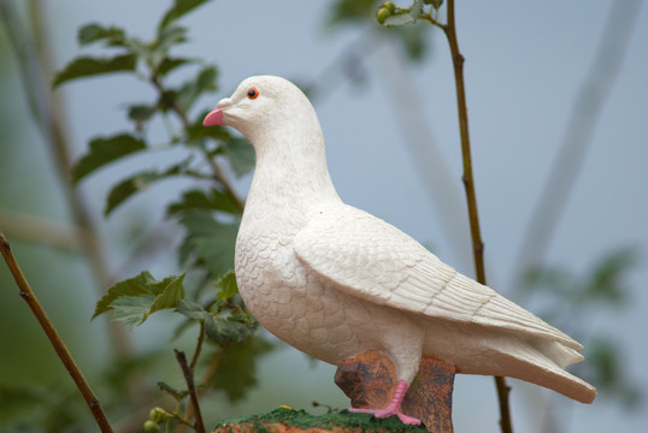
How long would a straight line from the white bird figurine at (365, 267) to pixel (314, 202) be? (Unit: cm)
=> 7.4 cm
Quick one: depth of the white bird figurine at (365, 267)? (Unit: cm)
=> 72.6 cm
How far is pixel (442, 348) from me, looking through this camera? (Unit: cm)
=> 75.7 cm
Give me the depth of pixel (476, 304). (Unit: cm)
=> 73.5 cm
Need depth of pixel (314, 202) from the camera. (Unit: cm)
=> 77.9 cm
